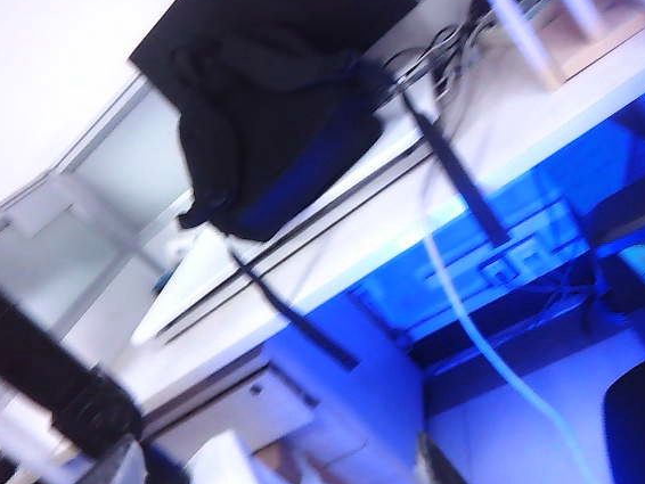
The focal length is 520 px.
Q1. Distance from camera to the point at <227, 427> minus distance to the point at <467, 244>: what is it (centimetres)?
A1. approx. -30.5 cm

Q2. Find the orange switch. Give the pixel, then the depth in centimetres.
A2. no orange switch in this image

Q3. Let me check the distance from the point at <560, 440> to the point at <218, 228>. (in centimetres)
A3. approx. 83.0 cm

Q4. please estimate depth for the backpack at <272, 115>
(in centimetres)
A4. approx. 81.2 cm

